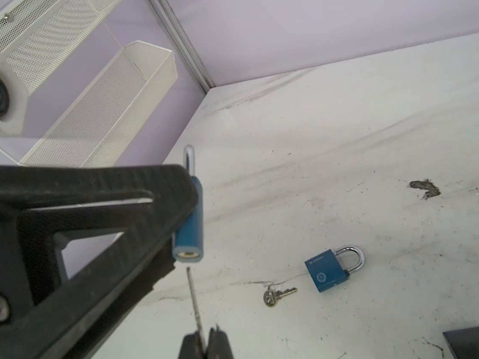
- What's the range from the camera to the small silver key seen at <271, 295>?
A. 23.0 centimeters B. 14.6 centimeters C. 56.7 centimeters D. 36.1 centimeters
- D
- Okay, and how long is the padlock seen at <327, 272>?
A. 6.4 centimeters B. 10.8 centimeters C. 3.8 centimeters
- A
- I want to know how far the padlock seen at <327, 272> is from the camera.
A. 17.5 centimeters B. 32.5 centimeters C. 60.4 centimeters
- B
